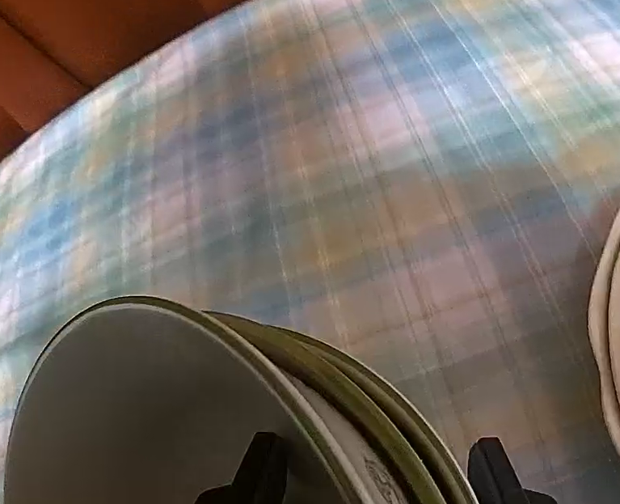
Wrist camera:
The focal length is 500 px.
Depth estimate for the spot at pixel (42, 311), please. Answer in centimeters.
It's about 37 cm away.

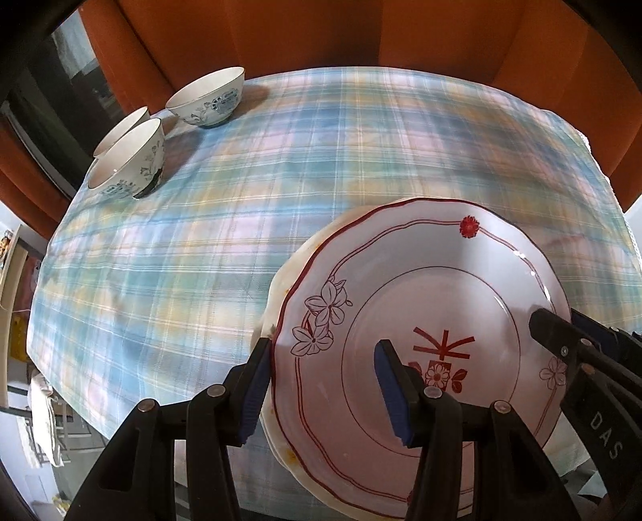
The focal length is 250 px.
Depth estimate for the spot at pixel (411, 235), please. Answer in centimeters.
It's about 14 cm away.

